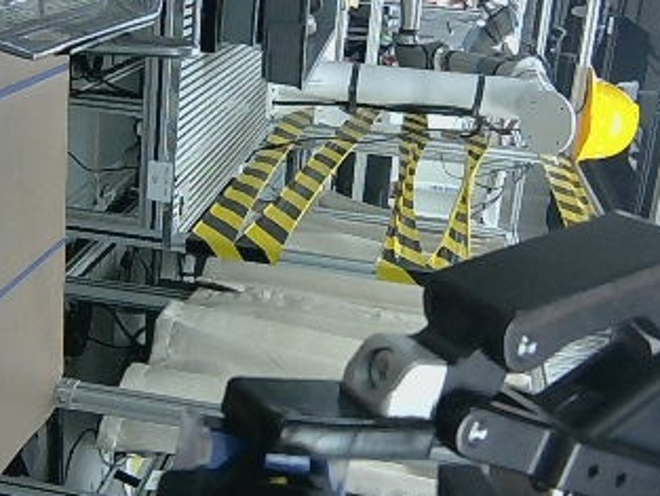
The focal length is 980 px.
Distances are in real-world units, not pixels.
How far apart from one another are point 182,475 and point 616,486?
11.1 centimetres

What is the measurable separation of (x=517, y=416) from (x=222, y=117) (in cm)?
203.3

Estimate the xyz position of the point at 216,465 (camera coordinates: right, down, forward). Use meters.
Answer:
(-0.021, 0.039, 0.178)

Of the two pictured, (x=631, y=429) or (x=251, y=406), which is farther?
(x=631, y=429)

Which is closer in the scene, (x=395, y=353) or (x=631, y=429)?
(x=395, y=353)

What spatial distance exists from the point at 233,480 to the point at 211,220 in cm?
194.6

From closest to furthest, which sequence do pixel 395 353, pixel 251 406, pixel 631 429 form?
1. pixel 251 406
2. pixel 395 353
3. pixel 631 429

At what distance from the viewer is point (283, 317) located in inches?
101.71

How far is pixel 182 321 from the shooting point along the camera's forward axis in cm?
265.1

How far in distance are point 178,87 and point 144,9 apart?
3.169 feet

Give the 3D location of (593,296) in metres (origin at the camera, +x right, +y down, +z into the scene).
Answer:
(0.054, 0.010, 0.210)

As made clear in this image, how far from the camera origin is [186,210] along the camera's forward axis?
203.6 cm

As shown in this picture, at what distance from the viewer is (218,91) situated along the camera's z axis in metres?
2.14

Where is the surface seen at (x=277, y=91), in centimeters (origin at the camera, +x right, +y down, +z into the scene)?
(-14.5, -43.1, 267.6)

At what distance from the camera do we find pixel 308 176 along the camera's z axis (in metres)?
2.35

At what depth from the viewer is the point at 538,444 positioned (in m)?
0.21

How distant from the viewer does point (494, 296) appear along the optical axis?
0.21 m

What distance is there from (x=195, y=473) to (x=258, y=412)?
29 millimetres

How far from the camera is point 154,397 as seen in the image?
142.2 cm

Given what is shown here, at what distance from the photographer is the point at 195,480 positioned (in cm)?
15.3

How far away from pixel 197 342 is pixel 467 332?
2.45 meters

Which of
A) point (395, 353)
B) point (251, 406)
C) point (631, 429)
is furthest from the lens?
point (631, 429)
